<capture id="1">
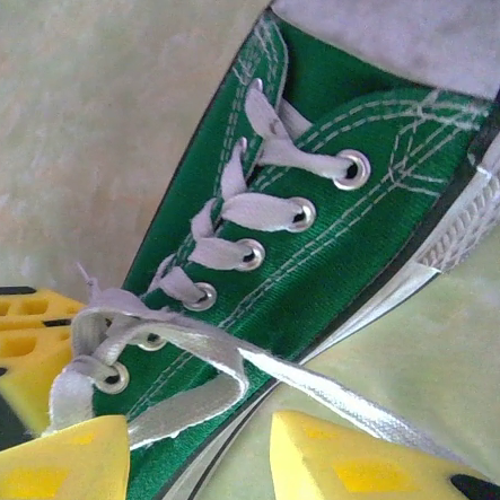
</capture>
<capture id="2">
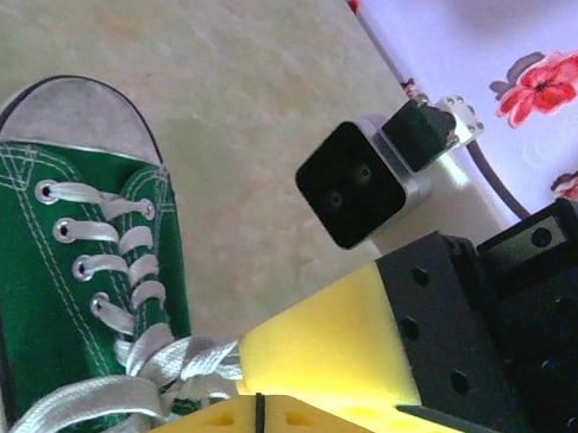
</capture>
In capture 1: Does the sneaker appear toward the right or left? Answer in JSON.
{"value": "right"}

